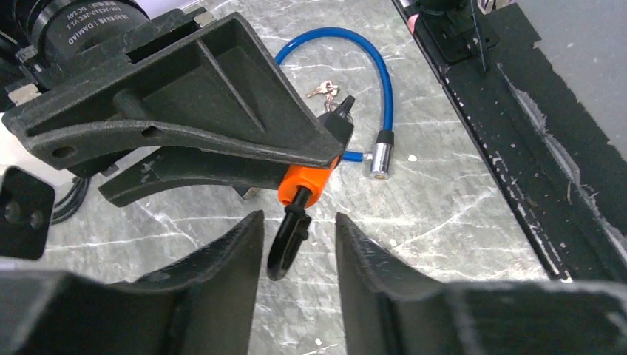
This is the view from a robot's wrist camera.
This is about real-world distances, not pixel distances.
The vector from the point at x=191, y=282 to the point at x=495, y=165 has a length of 39 centimetres.
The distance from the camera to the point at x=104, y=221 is 49 centimetres.
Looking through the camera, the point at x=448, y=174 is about 38 centimetres away.
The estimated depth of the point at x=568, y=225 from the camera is 33 centimetres.
